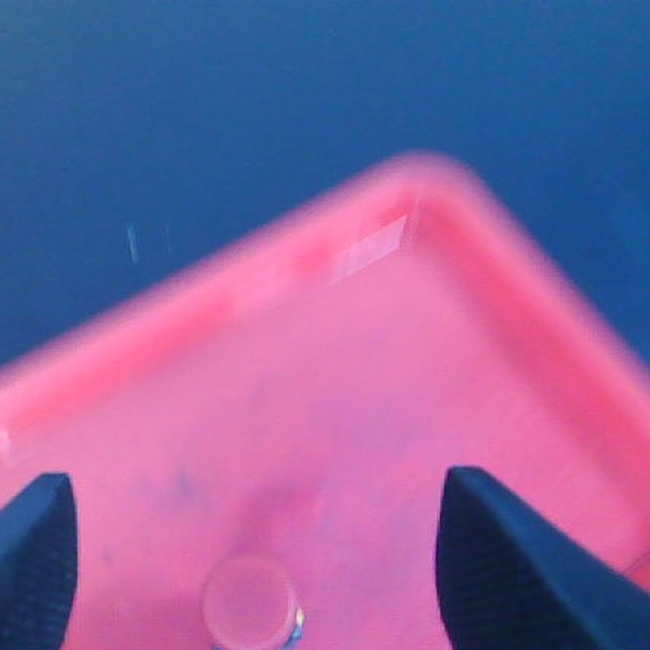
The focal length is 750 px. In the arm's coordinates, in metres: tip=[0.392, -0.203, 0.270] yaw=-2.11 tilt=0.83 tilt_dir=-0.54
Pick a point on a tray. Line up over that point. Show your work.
Tray: at (522, 382)
Going straight down, the gripper lands at: (251, 629)
Error right in the picture ≈ 0.151 m
Error up in the picture ≈ 0.136 m
Picture right, in the arm's axes = (cos(yaw), sin(yaw)) = (cos(-2.11), sin(-2.11)) = (-0.513, -0.858)
Picture up, in the arm's axes = (-sin(yaw), cos(yaw)) = (0.858, -0.513)
Move = error right · picture right + error up · picture up = 0.151 · (-0.513, -0.858) + 0.136 · (0.858, -0.513) = (0.039, -0.199) m
New position = tip + move = (0.392, -0.203) + (0.039, -0.199) = (0.431, -0.402) m
Length of the move = √(0.039² + (-0.199)²) = 0.203 m
Already lined up (within 0.02 m)? 0.203 ≥ 0.02, so no
